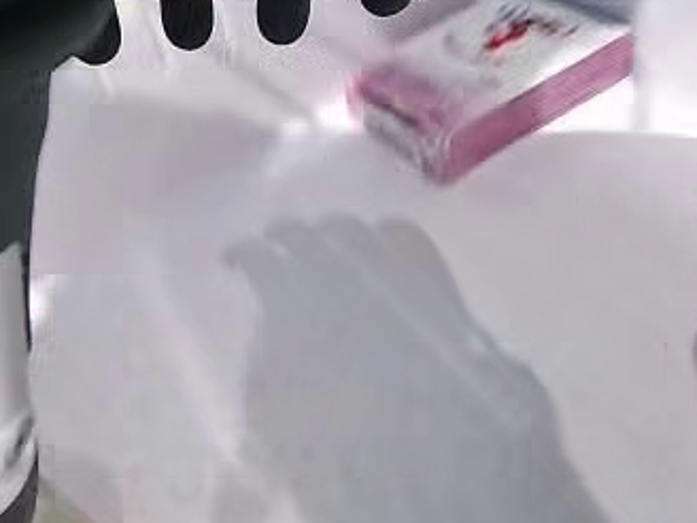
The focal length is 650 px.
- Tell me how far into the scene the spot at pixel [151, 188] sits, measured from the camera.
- About 27.8 centimeters
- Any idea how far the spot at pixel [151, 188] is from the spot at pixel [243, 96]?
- About 5.9 centimeters
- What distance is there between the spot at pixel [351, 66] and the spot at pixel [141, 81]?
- About 9.8 centimeters
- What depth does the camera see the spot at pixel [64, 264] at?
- About 26.1 centimeters
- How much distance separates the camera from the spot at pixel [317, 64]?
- About 29.8 centimeters
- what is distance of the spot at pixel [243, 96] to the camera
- About 28.8 centimeters
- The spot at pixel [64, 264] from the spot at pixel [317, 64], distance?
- About 14.4 centimeters
